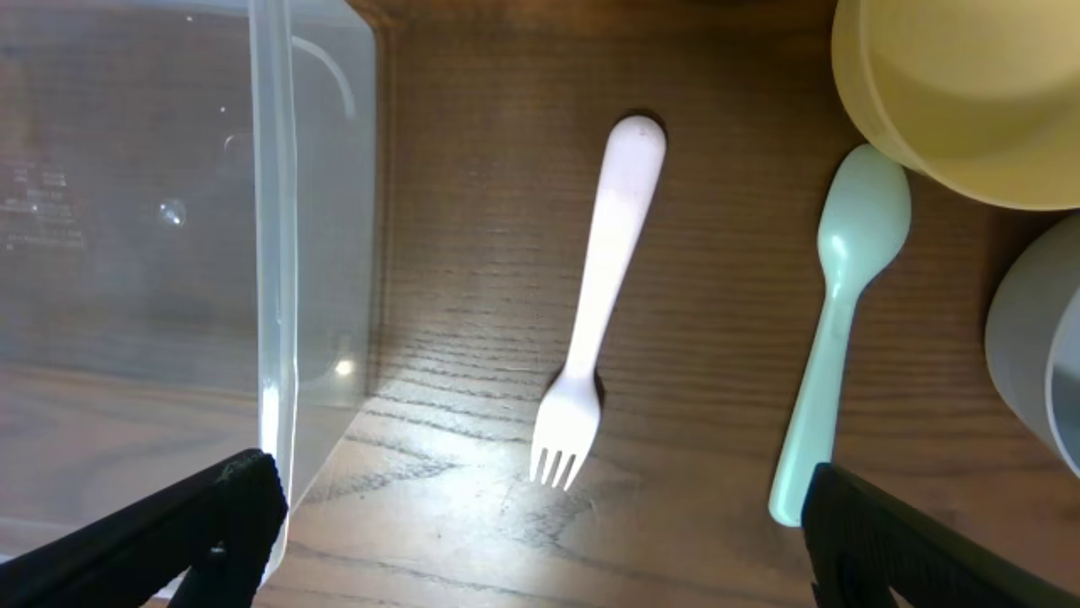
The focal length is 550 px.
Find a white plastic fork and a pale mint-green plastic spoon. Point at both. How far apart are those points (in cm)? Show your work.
White plastic fork: pixel (567, 416), depth ~ 22.6 cm
Pale mint-green plastic spoon: pixel (864, 227), depth ~ 20.2 cm
Offset in the image plane ~ 13.2 cm
Depth offset = 22.6 - 20.2 = 2.4 cm
Distance = sqrt(offset in the image plane**2 + depth offset**2) = sqrt(13.2**2 + 2.4**2) = 13.4 cm
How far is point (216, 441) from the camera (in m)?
0.249
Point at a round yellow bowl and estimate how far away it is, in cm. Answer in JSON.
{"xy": [954, 68], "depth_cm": 19.6}
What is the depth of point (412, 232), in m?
0.222
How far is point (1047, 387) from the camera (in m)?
0.173
